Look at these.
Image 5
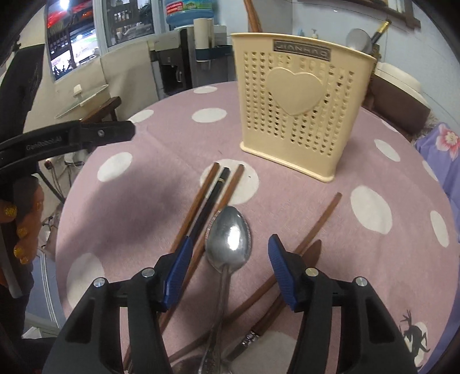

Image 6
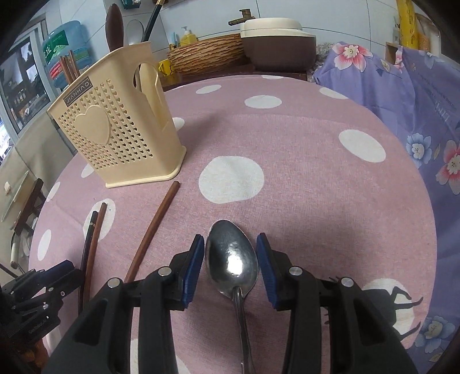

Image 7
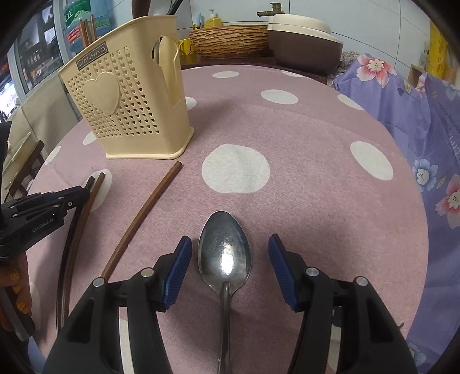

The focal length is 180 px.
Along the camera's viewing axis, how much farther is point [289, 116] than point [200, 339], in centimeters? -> 14.1 cm
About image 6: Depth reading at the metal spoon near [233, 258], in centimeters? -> 10.8 cm
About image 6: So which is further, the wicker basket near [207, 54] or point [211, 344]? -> The wicker basket near [207, 54]
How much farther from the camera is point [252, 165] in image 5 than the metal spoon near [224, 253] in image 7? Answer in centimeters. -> 10.9 cm
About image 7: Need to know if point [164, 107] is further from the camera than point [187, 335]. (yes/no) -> Yes
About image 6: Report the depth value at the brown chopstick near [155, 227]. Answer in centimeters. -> 15.8 cm
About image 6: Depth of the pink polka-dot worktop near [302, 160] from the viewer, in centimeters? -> 17.8 cm
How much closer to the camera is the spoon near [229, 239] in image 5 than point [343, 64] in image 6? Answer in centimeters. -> 18.4 cm
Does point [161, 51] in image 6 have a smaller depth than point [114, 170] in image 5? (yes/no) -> No
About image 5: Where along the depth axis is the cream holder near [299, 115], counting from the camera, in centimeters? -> 15.6 cm
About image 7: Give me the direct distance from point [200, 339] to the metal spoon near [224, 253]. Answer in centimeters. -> 6.5 cm
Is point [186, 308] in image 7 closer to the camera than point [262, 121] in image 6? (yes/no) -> Yes
